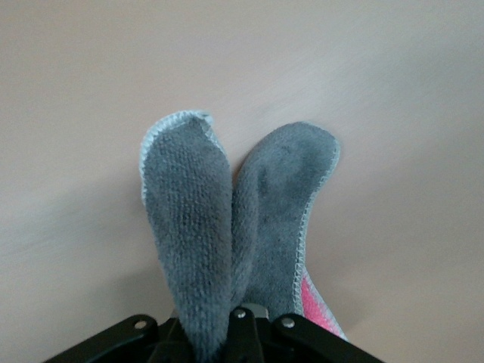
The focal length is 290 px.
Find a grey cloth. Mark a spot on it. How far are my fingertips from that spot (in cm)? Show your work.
Where the fingertips would meet: at (224, 289), depth: about 16.4 cm
Grey cloth: at (184, 164), depth: about 11.7 cm
Ahead = object depth - fingertip depth = 11.7 - 16.4 = -4.7 cm
Right of the fingertips: about -1.3 cm
Down from the fingertips: about -6.7 cm
Distance = sqrt(ahead^2 + right^2 + down^2) = sqrt((-4.7)^2 + (-1.3)^2 + (-6.7)^2) = 8.3 cm
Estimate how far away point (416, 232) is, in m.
0.194
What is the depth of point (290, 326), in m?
0.106
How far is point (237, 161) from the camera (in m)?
0.186
